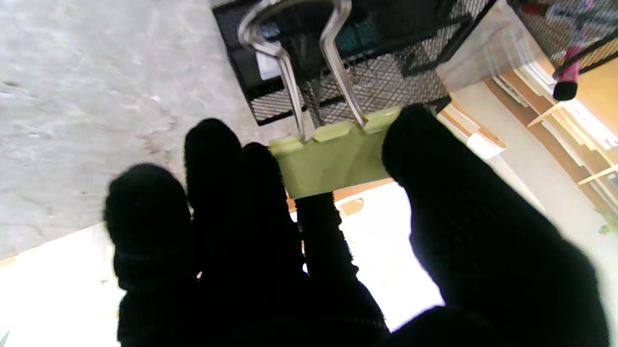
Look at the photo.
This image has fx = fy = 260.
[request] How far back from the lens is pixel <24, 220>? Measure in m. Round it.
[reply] 0.37
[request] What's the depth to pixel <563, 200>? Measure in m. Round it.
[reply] 0.37
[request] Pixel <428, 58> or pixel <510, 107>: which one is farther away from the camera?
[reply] pixel <510, 107>
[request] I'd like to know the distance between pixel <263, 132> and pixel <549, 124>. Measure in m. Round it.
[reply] 0.46
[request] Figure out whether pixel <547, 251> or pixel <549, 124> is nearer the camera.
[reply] pixel <547, 251>
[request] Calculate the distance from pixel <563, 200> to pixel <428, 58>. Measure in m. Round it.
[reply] 0.32
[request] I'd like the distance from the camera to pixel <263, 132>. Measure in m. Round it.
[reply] 0.37
